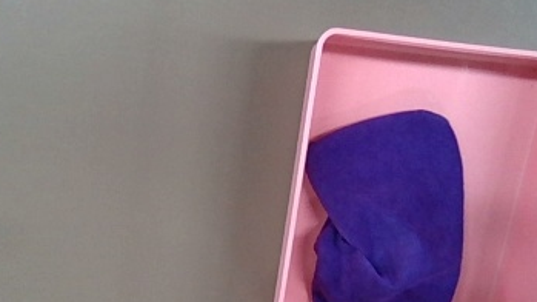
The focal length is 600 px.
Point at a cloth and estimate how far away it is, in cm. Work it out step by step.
Position in the image: (393, 228)
Edge pixels: (322, 229), (462, 229)
Apparent size = 462 − 322 = 140 px
Physical size ≈ 13.0 cm
Depth = focal length × physical size / apparent size = 600 × 13.0 / 140 = 55.7 cm
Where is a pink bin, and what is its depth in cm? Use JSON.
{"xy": [291, 213], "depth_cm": 52.0}
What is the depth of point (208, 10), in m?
0.547
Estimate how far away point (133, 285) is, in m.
0.626
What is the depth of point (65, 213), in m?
0.606
